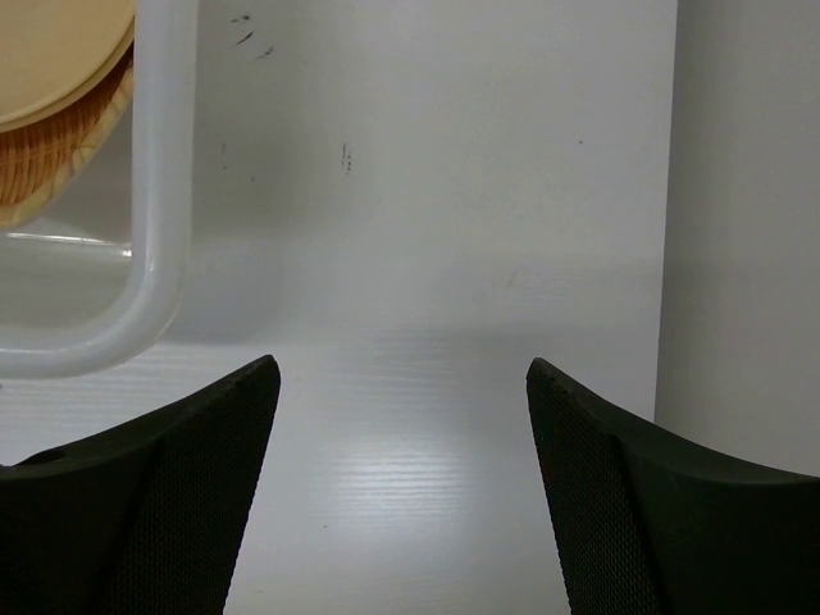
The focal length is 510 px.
Query: how far is the tan woven-textured plate @ 46,153 in front of gripper along the direction its pointing
In cm, please. Return JSON.
Result: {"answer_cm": 11.8}
Query: Tell me which way, left or right, the TCP should go for the tan woven-textured plate @ 46,153. Return JSON.
Result: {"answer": "left"}
